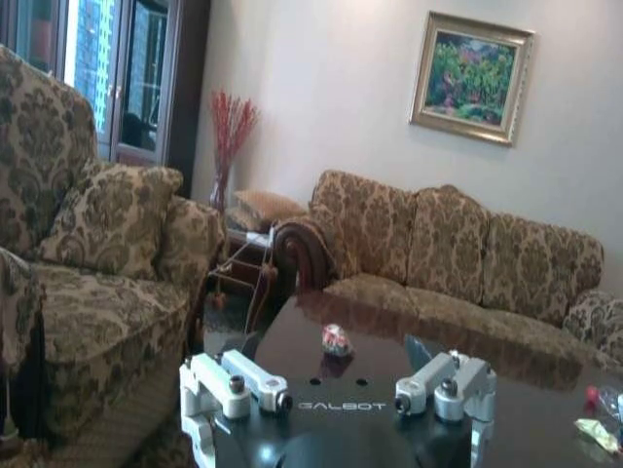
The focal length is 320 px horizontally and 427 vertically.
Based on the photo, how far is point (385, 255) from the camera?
2285 millimetres

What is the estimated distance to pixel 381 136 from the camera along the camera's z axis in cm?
261.6

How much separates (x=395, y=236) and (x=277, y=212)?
2.815 ft

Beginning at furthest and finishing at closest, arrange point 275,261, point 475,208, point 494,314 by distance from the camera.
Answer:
point 475,208 > point 494,314 > point 275,261

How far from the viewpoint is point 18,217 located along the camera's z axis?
111.0 centimetres

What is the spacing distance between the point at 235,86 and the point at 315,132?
0.770 metres

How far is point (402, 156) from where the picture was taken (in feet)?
8.543

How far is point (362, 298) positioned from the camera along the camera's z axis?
1725 millimetres

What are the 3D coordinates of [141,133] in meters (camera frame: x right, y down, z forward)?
(-1.388, -0.615, 2.492)

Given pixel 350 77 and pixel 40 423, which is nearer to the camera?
pixel 40 423

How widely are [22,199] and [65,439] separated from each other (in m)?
0.759

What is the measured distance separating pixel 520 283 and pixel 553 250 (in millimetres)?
299

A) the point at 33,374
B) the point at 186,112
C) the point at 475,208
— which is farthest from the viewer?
the point at 186,112

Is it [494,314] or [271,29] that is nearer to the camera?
[494,314]

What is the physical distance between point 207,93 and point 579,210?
3.109 m

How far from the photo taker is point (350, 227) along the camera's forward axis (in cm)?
231.6

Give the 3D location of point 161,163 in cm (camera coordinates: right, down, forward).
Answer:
(-119.6, -42.3, 242.0)

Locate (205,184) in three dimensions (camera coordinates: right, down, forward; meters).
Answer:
(-0.980, -0.345, 2.792)

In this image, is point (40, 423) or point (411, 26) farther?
point (411, 26)

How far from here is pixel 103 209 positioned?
121.1 centimetres

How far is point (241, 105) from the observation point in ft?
8.868

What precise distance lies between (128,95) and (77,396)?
227.4cm

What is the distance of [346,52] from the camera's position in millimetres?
2608
